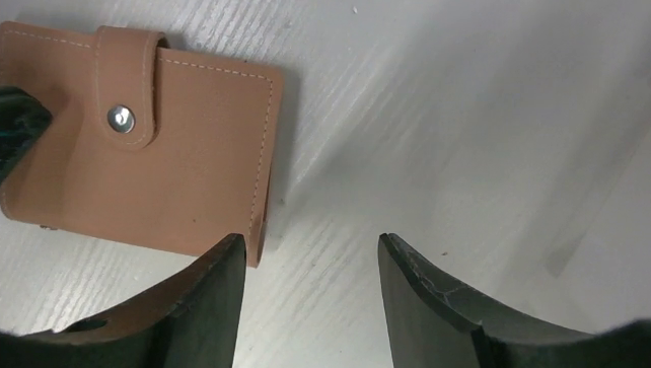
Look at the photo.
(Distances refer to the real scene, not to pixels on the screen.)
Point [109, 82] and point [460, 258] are 5.8 inches apart.
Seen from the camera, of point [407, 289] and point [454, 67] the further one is point [454, 67].
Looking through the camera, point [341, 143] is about 6.6 inches away.
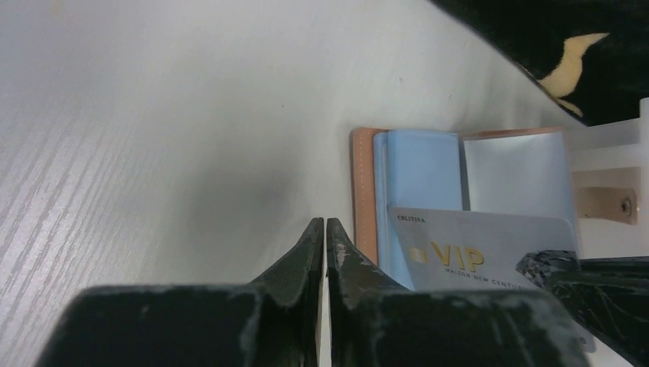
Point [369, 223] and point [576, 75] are 9.1 inches apart.
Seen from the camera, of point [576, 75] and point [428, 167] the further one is point [576, 75].
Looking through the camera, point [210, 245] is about 5.6 inches away.
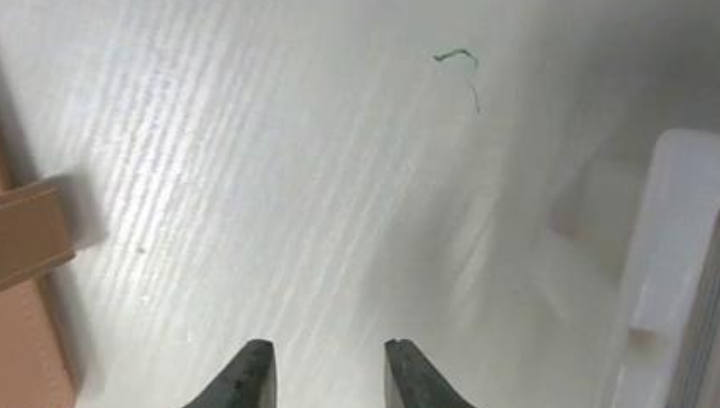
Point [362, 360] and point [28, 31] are 4.9 inches apart.
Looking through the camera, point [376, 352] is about 8.0 inches away.
